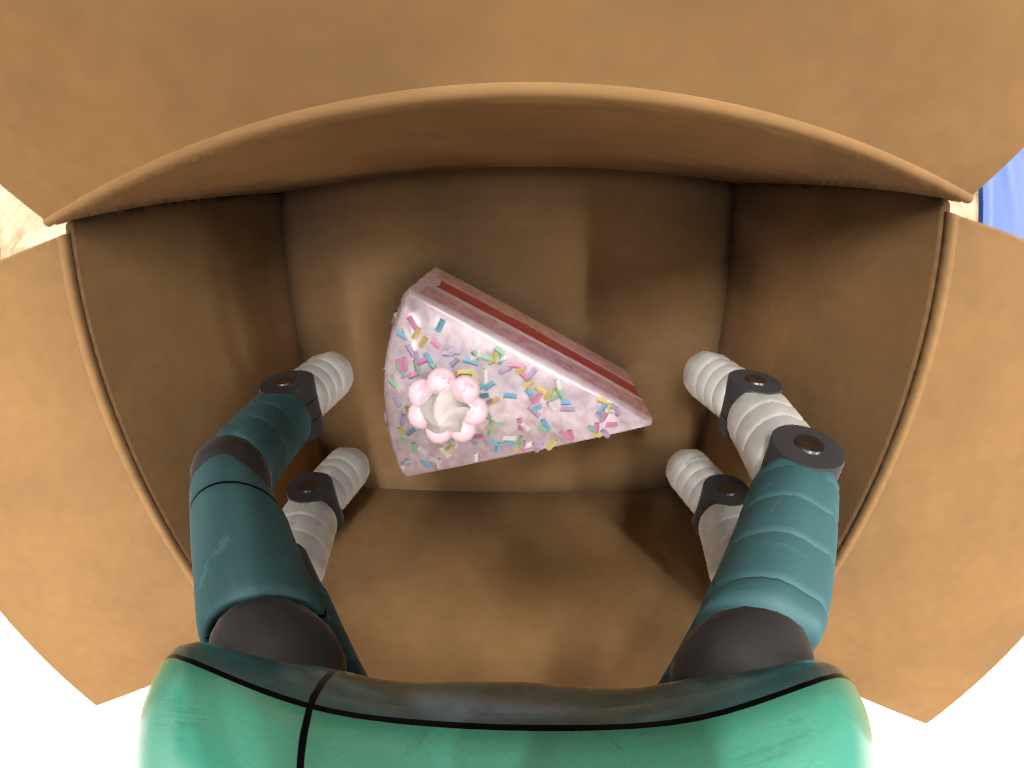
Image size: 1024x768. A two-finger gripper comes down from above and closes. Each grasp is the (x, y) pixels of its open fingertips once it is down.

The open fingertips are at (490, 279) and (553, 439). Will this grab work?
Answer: No

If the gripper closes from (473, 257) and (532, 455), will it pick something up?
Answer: No

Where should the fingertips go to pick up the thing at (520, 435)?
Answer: [[379, 401], [620, 350]]

